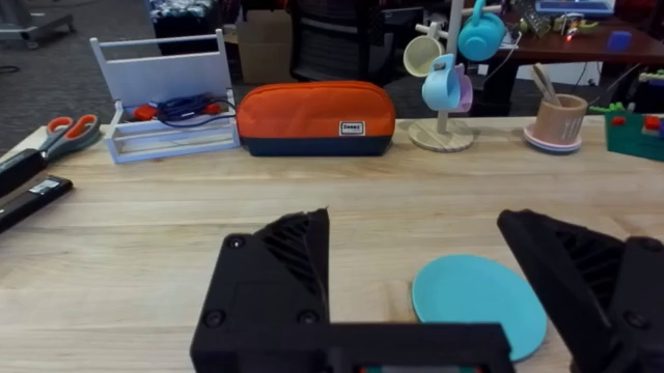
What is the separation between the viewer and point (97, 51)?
21.91 inches

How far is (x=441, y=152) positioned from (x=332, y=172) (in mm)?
172

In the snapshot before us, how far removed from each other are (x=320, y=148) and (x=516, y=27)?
121.3 centimetres

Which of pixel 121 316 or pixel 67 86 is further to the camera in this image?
pixel 67 86

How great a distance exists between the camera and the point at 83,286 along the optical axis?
0.38m

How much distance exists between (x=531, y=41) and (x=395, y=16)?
29.18 inches

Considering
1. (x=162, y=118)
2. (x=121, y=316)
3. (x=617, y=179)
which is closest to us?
(x=121, y=316)

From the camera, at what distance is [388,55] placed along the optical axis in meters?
1.90

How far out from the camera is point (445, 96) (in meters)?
0.51

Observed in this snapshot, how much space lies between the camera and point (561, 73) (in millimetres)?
2816

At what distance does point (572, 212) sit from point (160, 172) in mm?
541

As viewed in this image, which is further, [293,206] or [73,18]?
[73,18]

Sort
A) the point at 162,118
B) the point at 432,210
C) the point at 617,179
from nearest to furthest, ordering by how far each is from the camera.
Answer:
the point at 432,210 < the point at 617,179 < the point at 162,118

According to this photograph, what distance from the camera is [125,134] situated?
56.8cm

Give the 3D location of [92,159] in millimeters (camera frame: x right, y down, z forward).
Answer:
(-358, -47, 572)

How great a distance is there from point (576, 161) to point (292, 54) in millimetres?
1763

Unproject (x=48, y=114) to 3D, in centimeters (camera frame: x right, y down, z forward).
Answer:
(-214.0, -57.9, 287.8)

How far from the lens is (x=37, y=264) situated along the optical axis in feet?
1.31

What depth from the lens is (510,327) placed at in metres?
0.32

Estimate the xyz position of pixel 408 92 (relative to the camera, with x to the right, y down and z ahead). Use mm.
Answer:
(577, -711, 2751)

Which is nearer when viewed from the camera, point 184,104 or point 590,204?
point 590,204

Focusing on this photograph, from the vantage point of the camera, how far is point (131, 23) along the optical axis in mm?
4781

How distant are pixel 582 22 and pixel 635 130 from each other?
43.20 inches
